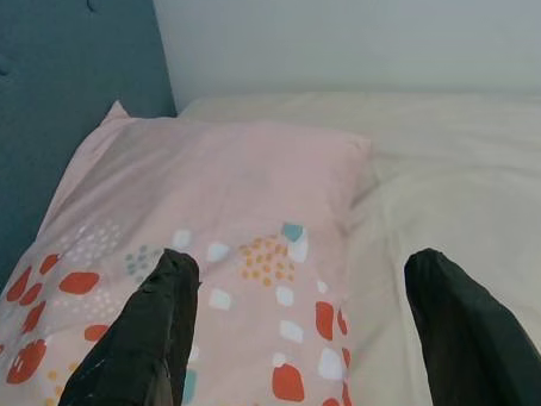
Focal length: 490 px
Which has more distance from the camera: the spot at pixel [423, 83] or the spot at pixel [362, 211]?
spot at pixel [423, 83]
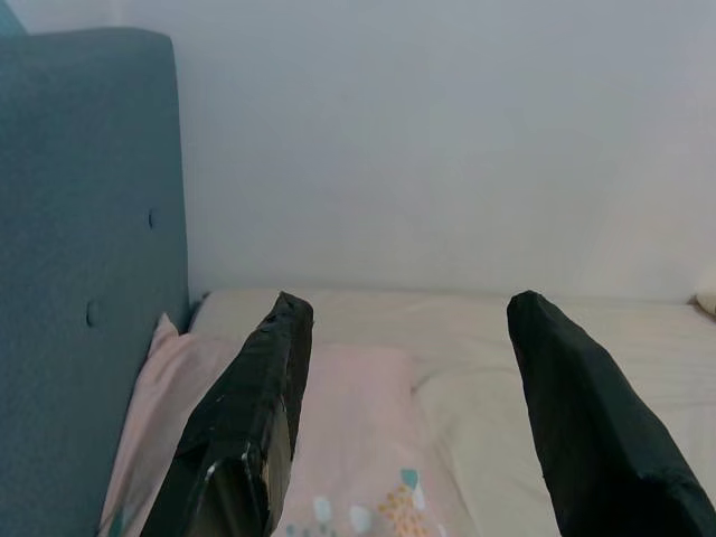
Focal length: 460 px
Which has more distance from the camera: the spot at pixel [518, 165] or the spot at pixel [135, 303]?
spot at pixel [518, 165]
